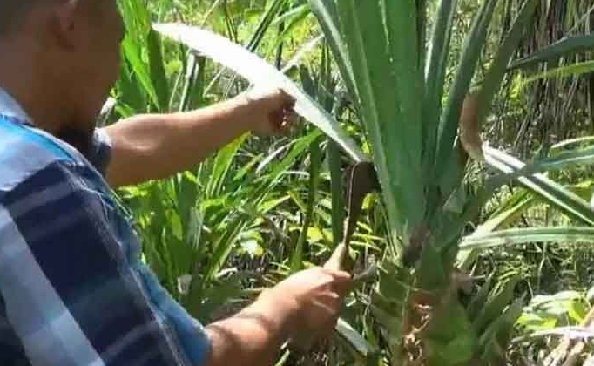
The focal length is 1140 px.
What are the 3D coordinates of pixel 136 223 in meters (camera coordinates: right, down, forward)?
(-0.22, 0.06, 1.60)

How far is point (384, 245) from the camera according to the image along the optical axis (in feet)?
5.67

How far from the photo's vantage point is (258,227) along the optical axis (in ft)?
6.28

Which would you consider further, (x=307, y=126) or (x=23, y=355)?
(x=307, y=126)

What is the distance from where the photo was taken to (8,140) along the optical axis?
37.9 inches

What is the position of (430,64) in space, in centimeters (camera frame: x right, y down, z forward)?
(14, -12, 120)

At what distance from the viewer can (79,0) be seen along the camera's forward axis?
41.2 inches

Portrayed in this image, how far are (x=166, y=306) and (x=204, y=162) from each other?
68 cm

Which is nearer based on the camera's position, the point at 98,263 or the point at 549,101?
the point at 98,263

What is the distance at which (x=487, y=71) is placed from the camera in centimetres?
119

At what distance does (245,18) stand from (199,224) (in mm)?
1106

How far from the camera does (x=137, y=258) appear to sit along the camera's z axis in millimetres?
1025

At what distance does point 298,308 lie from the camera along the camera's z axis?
3.86 ft

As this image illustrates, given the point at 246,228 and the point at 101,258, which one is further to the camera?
the point at 246,228

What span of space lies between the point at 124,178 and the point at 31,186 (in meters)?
0.56

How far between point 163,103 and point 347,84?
1.57ft

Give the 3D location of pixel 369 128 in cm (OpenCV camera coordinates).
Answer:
(8, -6, 120)

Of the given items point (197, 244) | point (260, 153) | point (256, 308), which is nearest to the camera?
point (256, 308)

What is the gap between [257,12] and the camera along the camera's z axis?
256cm

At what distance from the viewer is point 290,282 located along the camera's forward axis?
1.21 meters

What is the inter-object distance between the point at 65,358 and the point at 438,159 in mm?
455

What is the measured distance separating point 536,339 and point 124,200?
0.63m

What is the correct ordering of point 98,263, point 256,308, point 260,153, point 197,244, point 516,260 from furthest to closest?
point 516,260 → point 260,153 → point 197,244 → point 256,308 → point 98,263
